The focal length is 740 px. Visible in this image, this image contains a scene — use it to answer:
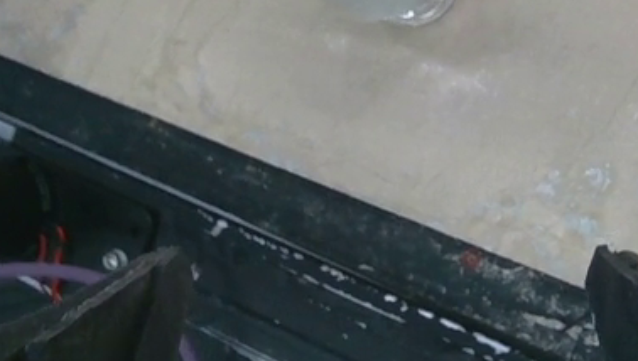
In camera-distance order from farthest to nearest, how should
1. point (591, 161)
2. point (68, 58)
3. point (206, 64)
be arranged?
point (68, 58) > point (206, 64) > point (591, 161)

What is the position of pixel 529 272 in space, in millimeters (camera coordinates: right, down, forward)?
(105, 46, 360)

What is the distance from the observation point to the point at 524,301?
0.361 m

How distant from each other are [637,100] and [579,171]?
0.044 metres

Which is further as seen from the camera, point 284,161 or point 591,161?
point 284,161

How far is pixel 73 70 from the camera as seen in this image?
48.8cm

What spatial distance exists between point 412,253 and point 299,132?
94 millimetres

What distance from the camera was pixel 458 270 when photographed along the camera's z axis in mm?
376

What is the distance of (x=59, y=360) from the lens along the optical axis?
0.100 m

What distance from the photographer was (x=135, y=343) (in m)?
0.127

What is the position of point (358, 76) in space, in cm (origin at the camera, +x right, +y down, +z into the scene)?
(2.2, -5.7, 40.1)

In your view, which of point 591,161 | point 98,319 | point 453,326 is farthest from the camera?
point 453,326

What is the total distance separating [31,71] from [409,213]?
0.281 m

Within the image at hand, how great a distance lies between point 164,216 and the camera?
17.80 inches

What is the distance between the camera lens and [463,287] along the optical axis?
1.229 feet

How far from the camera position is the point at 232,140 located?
43.5 centimetres

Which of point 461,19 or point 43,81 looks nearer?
point 461,19

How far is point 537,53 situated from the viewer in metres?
0.358

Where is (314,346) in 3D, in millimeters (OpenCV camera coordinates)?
(-1, 89, 406)

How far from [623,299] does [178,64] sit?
0.364 metres

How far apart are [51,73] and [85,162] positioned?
0.219ft

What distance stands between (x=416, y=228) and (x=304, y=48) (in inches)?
4.73
